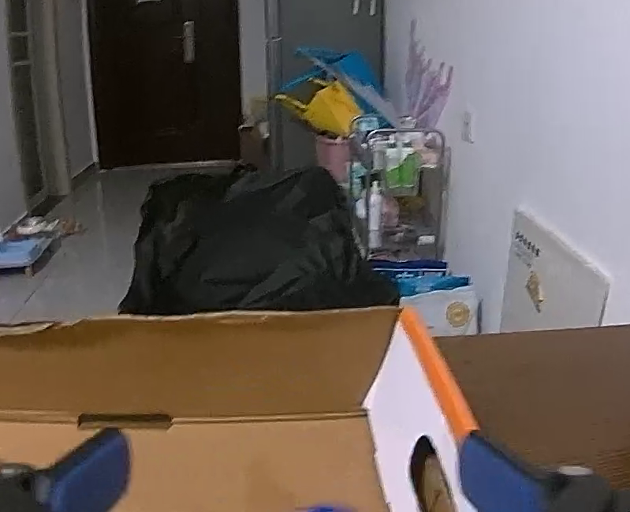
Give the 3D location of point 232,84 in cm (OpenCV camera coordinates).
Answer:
(-62.5, -132.2, 434.5)

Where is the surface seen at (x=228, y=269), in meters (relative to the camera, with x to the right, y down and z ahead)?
(-0.198, 0.030, 1.338)

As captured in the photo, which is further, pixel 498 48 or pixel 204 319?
pixel 498 48

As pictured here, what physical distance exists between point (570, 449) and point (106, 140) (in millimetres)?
4554

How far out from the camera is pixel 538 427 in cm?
31.9

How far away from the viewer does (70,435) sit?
0.310 m

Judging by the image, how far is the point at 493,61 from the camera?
4.594 feet

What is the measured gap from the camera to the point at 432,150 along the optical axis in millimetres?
1774

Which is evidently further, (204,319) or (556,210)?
(556,210)

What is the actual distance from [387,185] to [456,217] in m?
0.238

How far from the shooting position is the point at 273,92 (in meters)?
2.737

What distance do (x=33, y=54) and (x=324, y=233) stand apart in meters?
2.979

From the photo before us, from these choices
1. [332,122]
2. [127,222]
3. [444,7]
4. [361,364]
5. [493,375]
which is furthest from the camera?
[127,222]

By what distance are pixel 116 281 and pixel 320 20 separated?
1.516 meters

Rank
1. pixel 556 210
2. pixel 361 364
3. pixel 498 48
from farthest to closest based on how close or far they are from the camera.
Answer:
pixel 498 48, pixel 556 210, pixel 361 364

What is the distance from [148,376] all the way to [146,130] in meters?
4.373

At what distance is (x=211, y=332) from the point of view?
30.8 centimetres

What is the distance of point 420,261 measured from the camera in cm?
187.1

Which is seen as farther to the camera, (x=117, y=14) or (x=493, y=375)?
(x=117, y=14)

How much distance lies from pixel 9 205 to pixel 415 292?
7.820ft

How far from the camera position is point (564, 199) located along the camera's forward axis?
1.089 m

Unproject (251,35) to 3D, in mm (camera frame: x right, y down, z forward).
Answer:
(-473, -1683, 4232)

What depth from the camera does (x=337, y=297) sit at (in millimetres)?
1269
